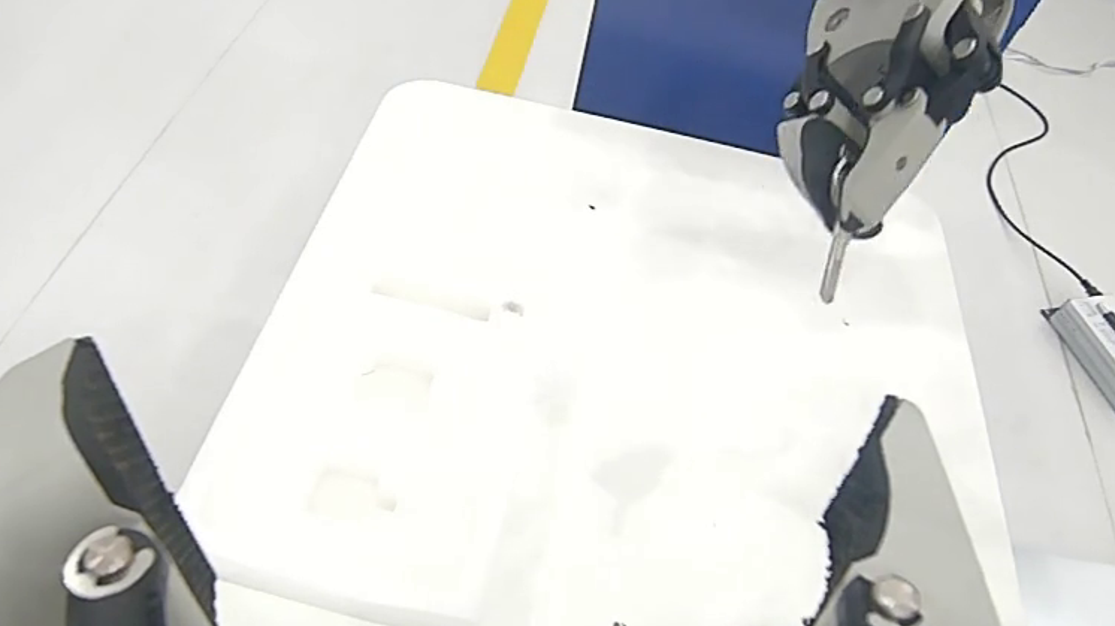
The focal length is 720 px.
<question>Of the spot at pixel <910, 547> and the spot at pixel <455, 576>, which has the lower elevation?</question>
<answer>spot at pixel <455, 576></answer>
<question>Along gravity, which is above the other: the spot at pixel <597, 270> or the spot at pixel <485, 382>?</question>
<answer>spot at pixel <485, 382></answer>
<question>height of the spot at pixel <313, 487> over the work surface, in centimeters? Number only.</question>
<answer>3.1</answer>
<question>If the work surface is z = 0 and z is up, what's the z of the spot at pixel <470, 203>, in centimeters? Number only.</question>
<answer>0.0</answer>
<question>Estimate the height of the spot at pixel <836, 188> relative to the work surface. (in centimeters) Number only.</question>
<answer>29.0</answer>
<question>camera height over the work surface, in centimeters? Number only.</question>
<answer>46.4</answer>
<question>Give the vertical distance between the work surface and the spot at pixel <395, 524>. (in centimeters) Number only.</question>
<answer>3.3</answer>
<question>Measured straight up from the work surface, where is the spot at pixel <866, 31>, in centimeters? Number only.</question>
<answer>32.7</answer>
